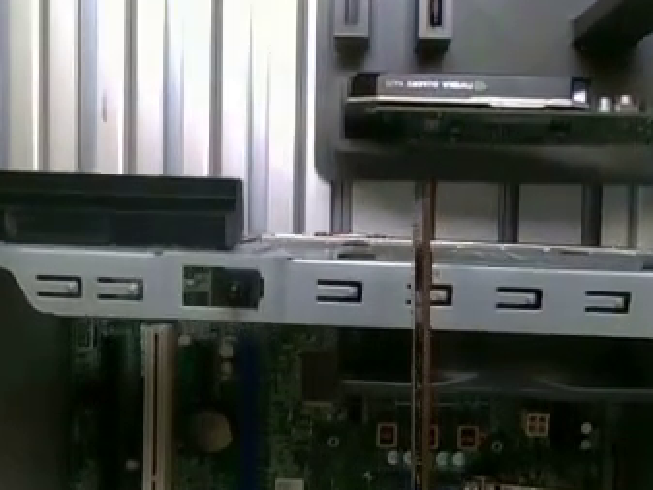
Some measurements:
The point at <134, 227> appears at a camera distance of 0.206 m.
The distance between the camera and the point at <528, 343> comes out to 0.201 m.
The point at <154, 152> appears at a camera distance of 0.357 m.
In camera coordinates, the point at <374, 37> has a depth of 0.347 m.
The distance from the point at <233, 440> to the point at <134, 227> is 0.171 m.
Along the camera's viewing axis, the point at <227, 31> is 0.354 m out.
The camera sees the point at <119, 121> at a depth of 0.357 m.
